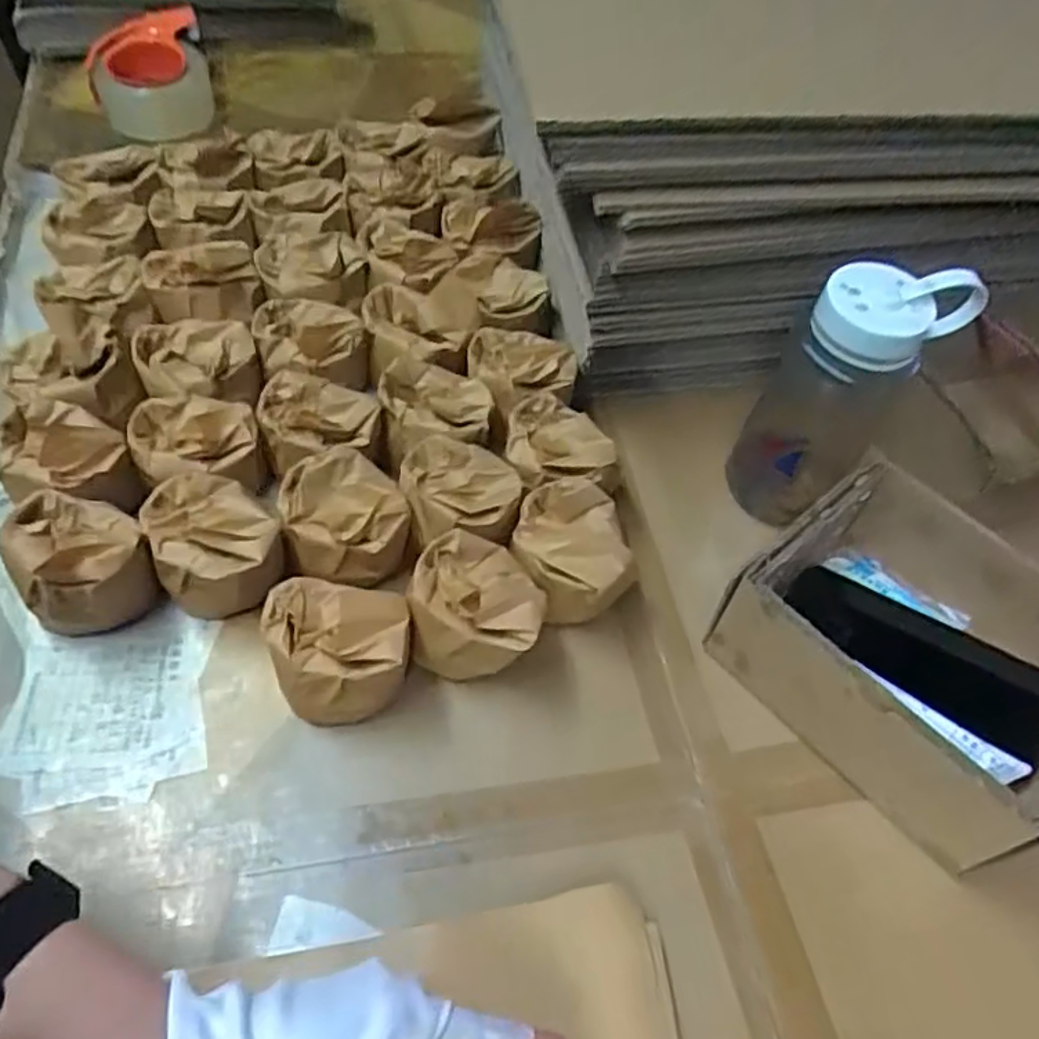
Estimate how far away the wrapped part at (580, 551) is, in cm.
53.4
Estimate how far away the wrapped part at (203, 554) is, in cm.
50.9
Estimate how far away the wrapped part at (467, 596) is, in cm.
50.2
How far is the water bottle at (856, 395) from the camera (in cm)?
54.1
